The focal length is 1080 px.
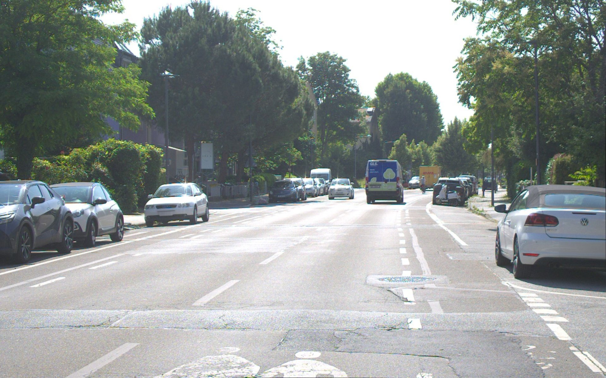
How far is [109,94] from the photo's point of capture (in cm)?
3642

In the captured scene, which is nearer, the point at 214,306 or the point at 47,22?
the point at 214,306

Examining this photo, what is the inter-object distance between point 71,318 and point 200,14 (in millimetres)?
59309

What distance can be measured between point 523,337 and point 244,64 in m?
57.1

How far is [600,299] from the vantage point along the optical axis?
13322mm

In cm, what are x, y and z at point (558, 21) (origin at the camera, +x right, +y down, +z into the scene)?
(886, -561, 3715)

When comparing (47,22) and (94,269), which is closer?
(94,269)

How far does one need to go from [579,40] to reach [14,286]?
2264 centimetres

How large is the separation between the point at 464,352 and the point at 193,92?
2194 inches

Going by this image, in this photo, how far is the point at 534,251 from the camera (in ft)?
50.6

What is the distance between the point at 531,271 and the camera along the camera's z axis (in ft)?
51.2

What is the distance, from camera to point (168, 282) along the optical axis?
50.6 ft

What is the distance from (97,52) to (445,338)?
2961 centimetres

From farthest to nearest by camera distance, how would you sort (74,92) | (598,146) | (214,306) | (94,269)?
(74,92), (598,146), (94,269), (214,306)

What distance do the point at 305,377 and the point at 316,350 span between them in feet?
4.35

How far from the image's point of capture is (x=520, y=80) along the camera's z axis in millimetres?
33472

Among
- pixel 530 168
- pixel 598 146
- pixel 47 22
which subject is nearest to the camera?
pixel 598 146

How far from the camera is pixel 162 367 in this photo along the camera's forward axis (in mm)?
8460

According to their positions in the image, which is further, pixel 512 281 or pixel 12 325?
pixel 512 281

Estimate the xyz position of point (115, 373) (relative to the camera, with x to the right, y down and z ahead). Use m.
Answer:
(-1.40, 1.41, 8.12)

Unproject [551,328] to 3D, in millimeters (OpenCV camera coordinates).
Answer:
(2435, 1390, 10523)

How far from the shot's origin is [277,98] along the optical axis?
70433 mm

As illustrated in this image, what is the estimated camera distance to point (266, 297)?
43.8 ft
